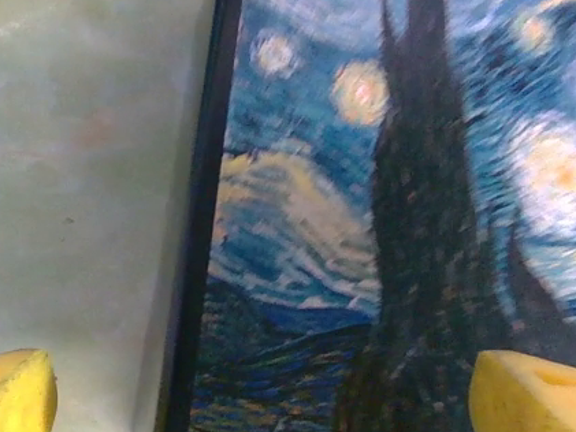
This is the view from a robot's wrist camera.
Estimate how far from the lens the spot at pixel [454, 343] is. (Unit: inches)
4.6 in, roughly.
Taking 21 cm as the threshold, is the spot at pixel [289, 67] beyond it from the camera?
Nope
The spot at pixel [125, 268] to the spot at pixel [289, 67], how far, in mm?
~96 mm
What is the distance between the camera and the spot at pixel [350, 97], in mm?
120 mm.
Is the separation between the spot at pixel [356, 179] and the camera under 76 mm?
Nope
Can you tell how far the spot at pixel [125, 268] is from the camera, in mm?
Approximately 178 mm.
